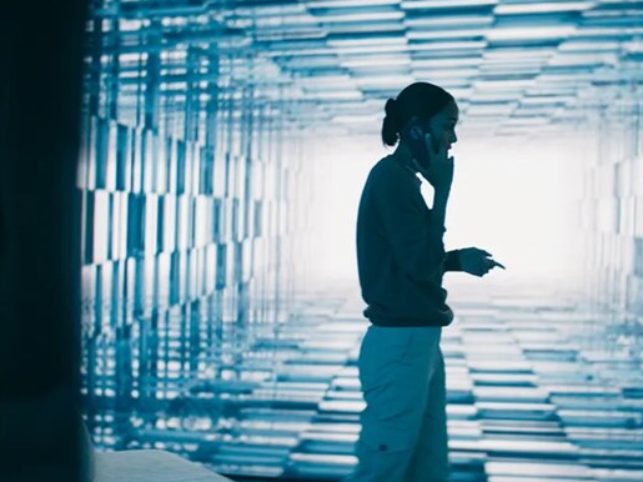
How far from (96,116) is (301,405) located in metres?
1.51

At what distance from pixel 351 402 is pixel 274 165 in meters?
1.43

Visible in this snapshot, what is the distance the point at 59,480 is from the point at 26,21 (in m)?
1.53

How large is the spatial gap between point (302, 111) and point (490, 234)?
42.8 inches

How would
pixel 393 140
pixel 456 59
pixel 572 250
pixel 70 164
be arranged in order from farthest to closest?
1. pixel 572 250
2. pixel 456 59
3. pixel 70 164
4. pixel 393 140

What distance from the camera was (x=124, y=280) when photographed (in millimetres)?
4271

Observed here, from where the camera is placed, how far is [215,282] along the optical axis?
14.0 ft

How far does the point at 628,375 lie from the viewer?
3.89m

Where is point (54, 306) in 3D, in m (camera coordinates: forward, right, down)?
(3.24, -0.89, 0.22)

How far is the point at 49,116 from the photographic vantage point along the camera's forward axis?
323 cm

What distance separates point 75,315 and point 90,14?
136 cm

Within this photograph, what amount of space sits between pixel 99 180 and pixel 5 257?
3.42 ft

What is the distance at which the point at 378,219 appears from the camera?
2.25 metres

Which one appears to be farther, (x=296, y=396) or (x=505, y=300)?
(x=505, y=300)

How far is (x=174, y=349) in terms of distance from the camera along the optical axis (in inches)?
161

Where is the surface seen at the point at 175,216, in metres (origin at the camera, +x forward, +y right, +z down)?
(4.37, -0.66, -0.11)

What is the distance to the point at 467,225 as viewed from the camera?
4191mm

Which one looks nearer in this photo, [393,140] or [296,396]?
[393,140]

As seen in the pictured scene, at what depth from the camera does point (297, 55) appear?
13.2 ft

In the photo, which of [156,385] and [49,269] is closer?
[49,269]

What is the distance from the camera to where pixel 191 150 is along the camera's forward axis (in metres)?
4.27

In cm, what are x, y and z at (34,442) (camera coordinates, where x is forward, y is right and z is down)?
(301, -89, 62)

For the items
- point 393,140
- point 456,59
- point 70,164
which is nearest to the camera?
point 393,140
